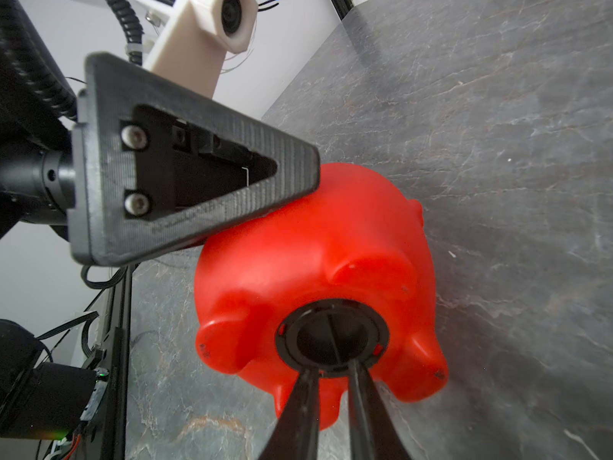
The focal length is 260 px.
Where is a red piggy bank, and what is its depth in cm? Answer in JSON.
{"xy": [315, 280], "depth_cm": 8.0}
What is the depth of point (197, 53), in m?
0.142
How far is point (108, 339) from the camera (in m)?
0.362
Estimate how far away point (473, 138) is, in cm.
19.5
